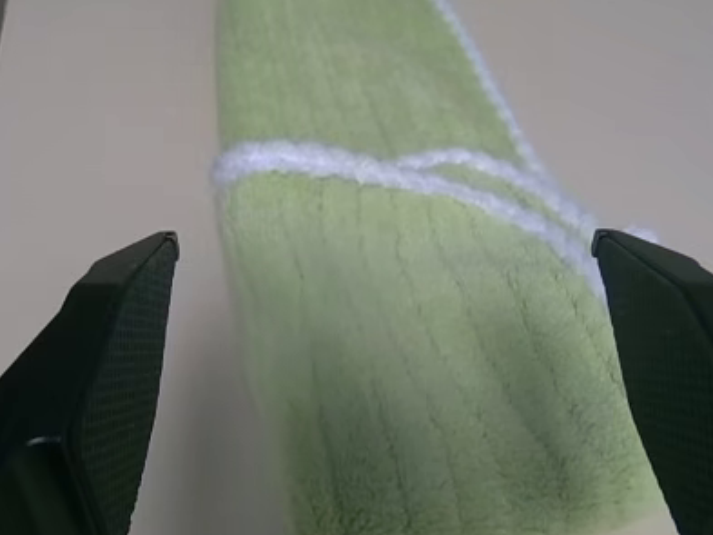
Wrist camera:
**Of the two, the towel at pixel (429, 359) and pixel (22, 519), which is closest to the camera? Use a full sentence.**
Between the towel at pixel (429, 359) and pixel (22, 519), the one more in the foreground is pixel (22, 519).

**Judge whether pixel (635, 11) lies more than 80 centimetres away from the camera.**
nope

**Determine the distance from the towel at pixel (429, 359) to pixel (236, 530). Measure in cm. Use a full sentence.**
A string stretched from the towel at pixel (429, 359) to pixel (236, 530) would measure 7.2 centimetres.

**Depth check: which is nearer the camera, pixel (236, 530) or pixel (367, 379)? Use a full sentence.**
Comparing pixel (236, 530) with pixel (367, 379), the nearer to the camera is pixel (236, 530).

